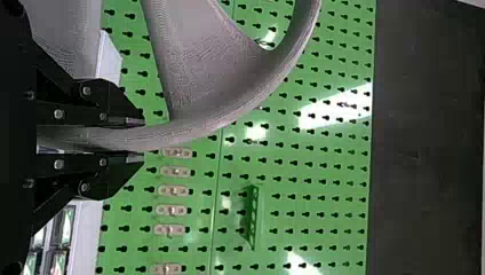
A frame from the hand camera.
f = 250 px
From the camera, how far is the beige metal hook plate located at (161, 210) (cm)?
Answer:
Around 63.3 cm
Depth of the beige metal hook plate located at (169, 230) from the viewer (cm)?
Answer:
Around 63.1 cm
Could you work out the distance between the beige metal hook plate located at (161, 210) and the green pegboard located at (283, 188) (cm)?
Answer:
Around 33.8 cm
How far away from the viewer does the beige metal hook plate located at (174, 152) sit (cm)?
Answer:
Around 65.0 cm
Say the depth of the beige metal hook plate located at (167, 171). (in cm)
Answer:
Around 64.2 cm
